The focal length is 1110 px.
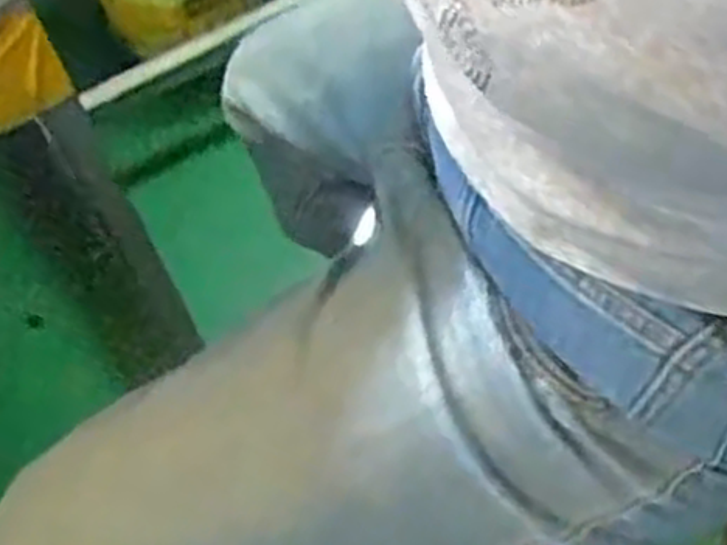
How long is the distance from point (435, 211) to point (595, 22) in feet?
1.029

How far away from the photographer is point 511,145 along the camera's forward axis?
0.394 metres

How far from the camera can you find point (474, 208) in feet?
1.592

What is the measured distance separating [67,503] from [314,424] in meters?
0.141

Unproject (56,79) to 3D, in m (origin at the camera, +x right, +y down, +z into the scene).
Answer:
(-0.197, -0.124, 0.750)

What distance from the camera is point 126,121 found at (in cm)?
134.4

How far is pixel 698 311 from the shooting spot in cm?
42.6

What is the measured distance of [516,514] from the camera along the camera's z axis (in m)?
0.480

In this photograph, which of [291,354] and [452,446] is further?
[291,354]

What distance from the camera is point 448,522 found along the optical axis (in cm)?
49.0

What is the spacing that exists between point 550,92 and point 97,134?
1.090 m

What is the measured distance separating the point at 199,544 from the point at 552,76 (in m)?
0.318

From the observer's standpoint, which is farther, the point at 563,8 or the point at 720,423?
the point at 720,423

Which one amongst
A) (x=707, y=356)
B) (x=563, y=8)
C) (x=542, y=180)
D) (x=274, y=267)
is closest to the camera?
(x=563, y=8)

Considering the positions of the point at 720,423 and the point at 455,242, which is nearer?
the point at 720,423

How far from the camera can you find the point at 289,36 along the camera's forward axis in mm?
768

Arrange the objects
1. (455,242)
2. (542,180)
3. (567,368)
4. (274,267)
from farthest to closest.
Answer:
1. (274,267)
2. (455,242)
3. (567,368)
4. (542,180)

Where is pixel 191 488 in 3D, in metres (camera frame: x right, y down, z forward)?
(-0.077, 0.099, 0.509)

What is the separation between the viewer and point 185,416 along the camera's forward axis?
53.6 centimetres

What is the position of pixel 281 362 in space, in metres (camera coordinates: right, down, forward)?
(-0.038, 0.044, 0.535)

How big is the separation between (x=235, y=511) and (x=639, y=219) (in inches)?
9.36

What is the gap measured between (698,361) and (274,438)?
193 millimetres

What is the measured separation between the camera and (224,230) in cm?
142.3
